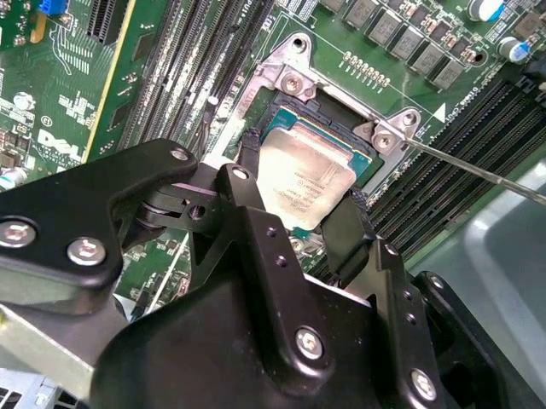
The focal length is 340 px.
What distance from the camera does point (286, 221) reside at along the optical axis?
16.0 cm

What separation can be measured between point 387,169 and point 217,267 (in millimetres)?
100

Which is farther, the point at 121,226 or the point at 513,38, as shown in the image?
the point at 513,38

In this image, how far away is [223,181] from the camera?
106 millimetres

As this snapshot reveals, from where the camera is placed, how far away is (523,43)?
11.9 cm

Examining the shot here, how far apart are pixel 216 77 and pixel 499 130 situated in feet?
0.40

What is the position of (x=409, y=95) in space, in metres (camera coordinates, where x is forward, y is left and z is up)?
(0.138, -0.057, 0.044)

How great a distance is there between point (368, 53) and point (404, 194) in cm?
6.7

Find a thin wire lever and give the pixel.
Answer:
(479, 167)

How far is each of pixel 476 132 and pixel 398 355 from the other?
0.11 metres

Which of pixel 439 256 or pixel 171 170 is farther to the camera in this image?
pixel 439 256

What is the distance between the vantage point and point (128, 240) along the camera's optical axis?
0.10 m

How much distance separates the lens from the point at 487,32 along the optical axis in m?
0.12

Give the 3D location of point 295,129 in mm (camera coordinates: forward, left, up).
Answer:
(138, -10, 30)

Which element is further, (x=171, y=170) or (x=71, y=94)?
(x=71, y=94)

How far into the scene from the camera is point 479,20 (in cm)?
11.7

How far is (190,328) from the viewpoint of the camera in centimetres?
6.0

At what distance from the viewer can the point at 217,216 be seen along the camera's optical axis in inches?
4.23
